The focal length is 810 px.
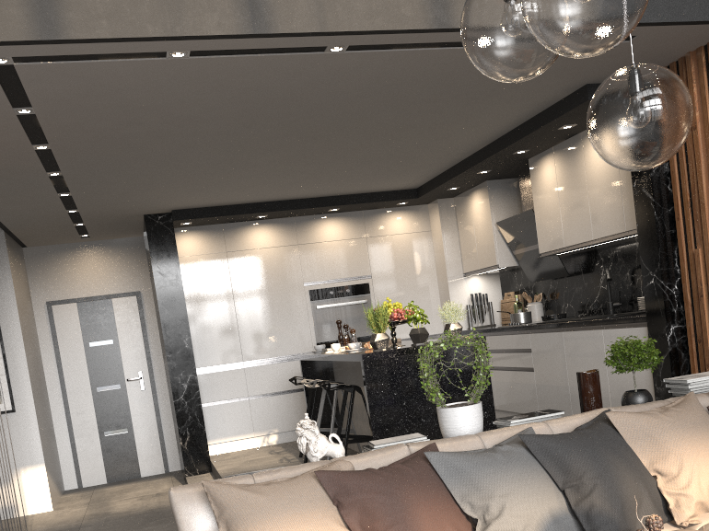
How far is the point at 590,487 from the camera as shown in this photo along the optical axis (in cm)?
300

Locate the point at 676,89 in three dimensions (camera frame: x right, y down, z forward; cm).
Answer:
(71, -38, 184)

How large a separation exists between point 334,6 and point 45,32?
1.22m

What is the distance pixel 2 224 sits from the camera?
290 inches

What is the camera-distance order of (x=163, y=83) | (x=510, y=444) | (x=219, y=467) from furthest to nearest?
(x=219, y=467) > (x=163, y=83) > (x=510, y=444)

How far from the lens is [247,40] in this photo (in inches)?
149

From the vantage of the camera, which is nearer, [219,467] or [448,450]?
[448,450]

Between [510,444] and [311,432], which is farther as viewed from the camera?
[311,432]

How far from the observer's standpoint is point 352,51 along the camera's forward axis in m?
4.11

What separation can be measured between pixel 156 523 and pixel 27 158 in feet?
9.52

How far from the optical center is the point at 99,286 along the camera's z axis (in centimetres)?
901

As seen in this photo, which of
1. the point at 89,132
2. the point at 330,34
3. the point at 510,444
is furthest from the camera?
the point at 89,132

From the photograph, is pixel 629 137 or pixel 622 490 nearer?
pixel 629 137

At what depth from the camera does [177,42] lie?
3.71 m

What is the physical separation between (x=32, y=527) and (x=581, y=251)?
17.3 ft

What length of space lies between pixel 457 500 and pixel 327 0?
228 centimetres

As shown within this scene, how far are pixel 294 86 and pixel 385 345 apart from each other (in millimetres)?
1849

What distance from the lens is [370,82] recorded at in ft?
15.2

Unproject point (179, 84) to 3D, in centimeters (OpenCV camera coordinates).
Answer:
(-87, -89, 425)

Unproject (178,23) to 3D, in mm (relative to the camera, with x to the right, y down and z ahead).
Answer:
(-739, -1003, 3641)

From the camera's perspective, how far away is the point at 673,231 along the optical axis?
5.08 meters

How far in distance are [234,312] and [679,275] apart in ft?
15.1

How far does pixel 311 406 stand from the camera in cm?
740
